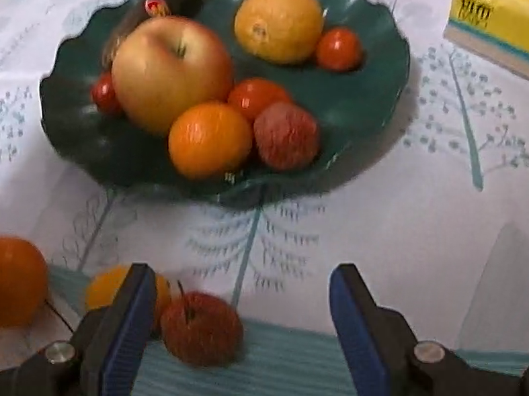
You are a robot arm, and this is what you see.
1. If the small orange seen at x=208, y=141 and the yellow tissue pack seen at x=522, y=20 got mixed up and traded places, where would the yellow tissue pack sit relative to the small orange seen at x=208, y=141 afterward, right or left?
Left.
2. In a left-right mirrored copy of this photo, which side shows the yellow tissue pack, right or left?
Left.
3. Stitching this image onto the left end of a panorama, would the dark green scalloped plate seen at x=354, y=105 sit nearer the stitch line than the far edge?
Yes.
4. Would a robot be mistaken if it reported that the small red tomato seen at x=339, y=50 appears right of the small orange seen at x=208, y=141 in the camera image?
No.
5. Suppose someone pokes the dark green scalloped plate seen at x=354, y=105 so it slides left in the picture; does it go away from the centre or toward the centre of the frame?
Toward the centre.
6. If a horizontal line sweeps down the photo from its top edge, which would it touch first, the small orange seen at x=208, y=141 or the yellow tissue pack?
The yellow tissue pack.
